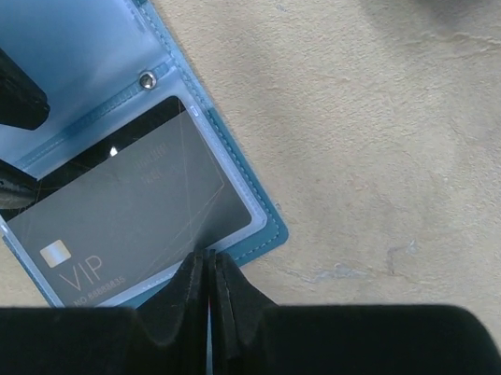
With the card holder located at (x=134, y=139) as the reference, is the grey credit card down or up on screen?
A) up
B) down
B
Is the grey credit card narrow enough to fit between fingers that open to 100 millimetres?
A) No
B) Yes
B
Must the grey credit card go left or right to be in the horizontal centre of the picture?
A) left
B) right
B
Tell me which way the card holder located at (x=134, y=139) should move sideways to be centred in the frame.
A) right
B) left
A
